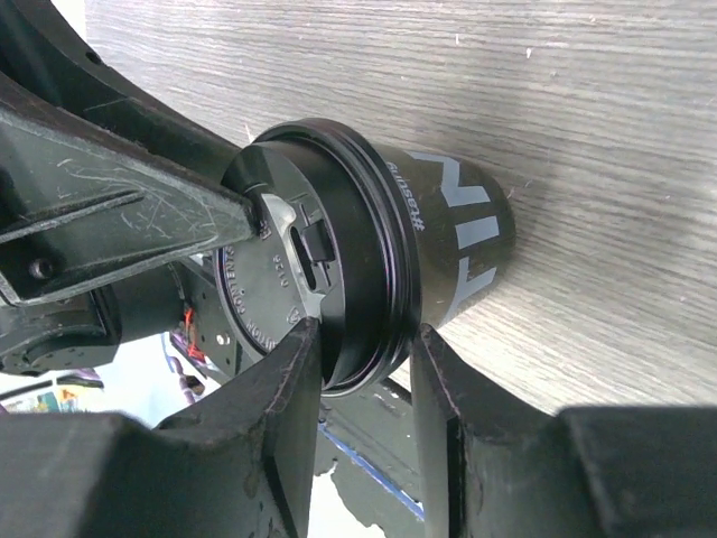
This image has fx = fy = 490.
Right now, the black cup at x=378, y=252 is 0.032 m from the gripper tips.
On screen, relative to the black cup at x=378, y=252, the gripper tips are lower.
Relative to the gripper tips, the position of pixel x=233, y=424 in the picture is lower.
